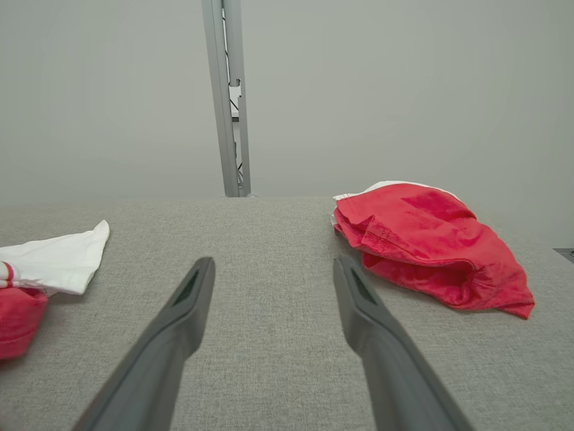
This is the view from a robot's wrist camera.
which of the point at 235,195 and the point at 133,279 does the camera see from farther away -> The point at 235,195
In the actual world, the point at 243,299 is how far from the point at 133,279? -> About 4.1 inches
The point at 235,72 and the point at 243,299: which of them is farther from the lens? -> The point at 235,72
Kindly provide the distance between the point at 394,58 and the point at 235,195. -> About 18.1 inches
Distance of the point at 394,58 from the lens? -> About 25.2 inches
